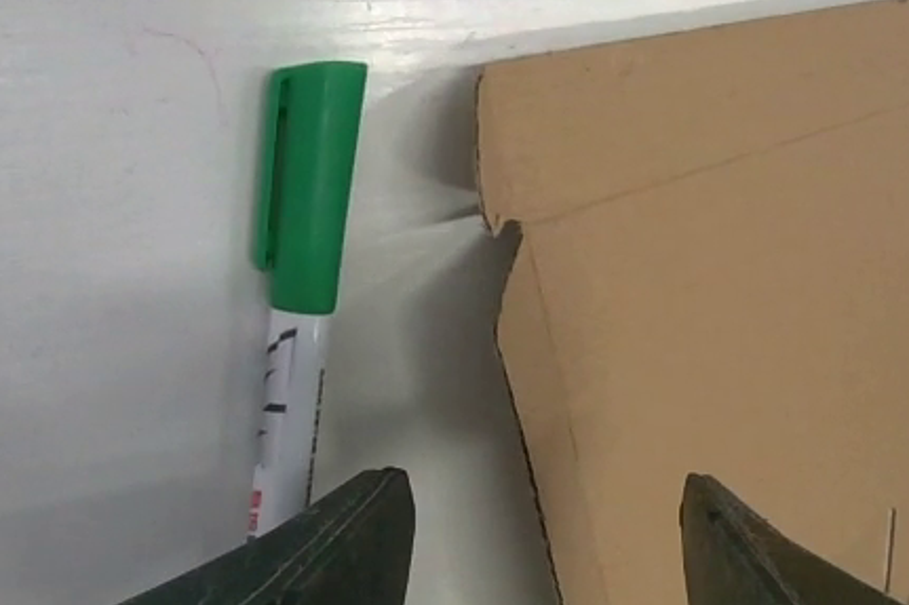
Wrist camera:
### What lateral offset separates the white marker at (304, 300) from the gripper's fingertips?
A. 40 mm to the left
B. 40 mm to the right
A. 40 mm to the left

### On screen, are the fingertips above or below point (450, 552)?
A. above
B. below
A. above

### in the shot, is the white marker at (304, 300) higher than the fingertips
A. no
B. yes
B. yes

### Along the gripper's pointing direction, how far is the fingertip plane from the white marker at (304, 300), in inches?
0.6 in.

